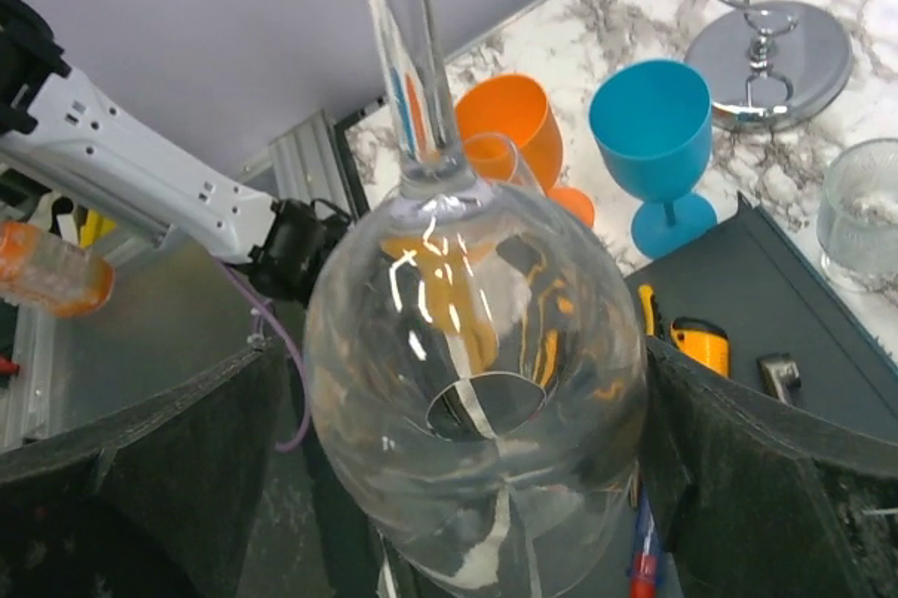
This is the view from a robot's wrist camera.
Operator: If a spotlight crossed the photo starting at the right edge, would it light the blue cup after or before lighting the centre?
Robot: before
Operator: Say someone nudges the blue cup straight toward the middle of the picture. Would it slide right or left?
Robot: left
